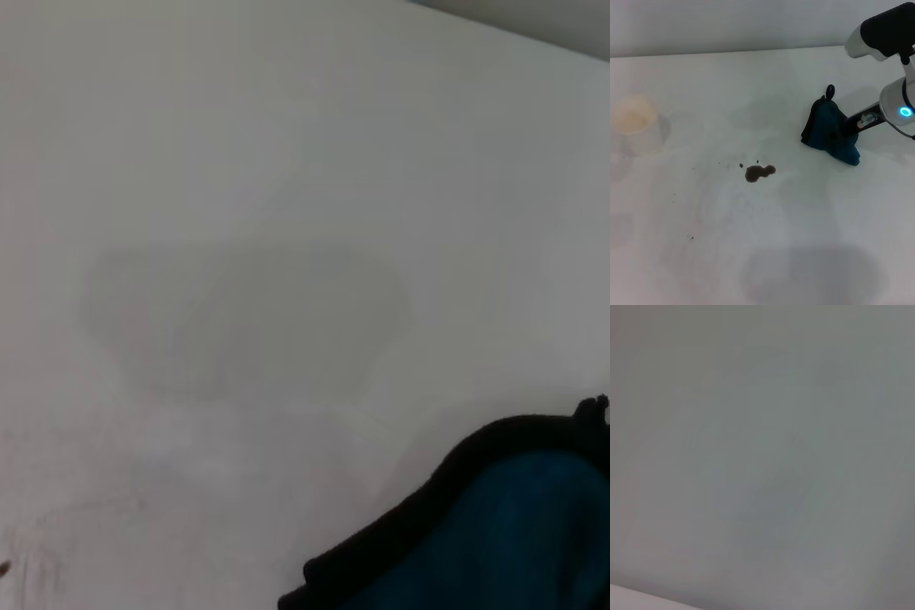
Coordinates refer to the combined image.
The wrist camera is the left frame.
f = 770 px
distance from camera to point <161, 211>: 12 in.
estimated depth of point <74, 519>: 9 in.
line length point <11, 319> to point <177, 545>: 4 in.
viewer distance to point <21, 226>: 12 in.
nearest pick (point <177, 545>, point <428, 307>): Point <177, 545>.
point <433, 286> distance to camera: 11 in.
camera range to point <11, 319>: 11 in.
